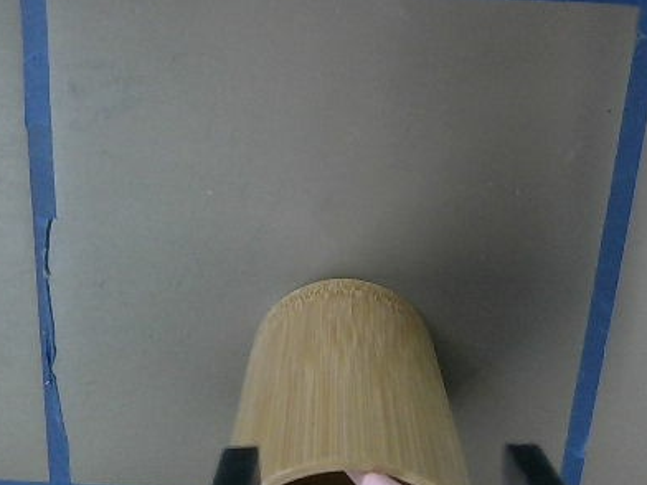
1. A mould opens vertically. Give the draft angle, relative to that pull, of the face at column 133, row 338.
90 deg
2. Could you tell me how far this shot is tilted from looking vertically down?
20 deg
